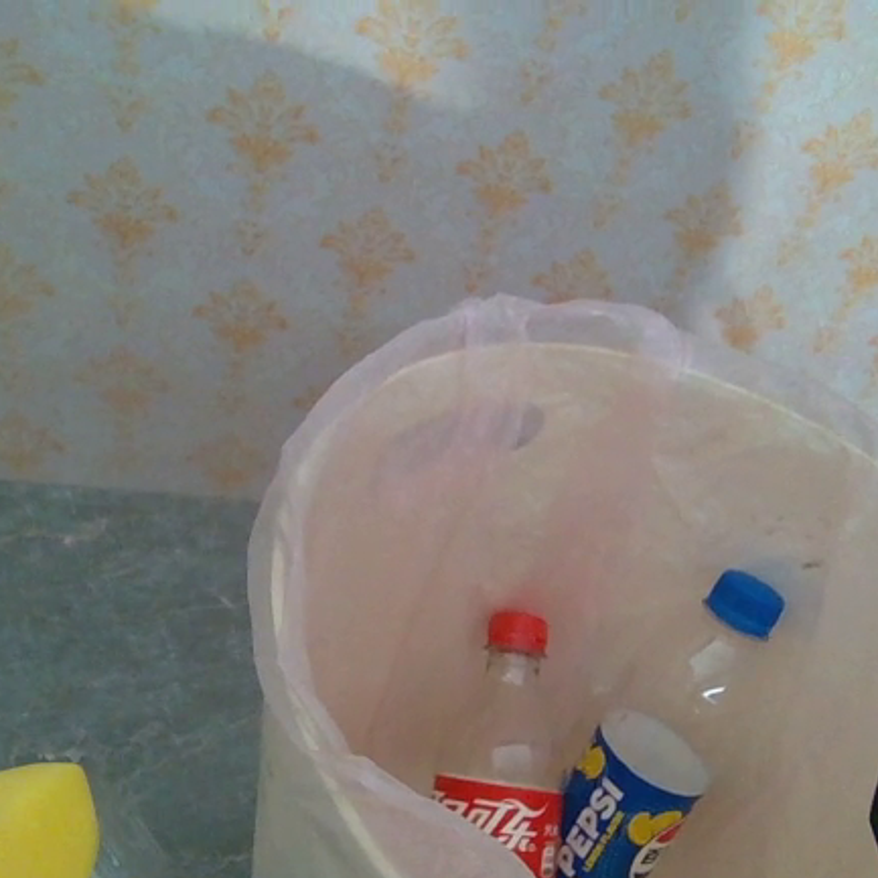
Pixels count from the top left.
In the camera view, which horizontal direction from the red label is the gripper in? Answer: left
Looking at this image, would you say the red-capped bottle sits within 500 mm of the gripper's fingertips in a direct line? (Y/N) Answer: Y
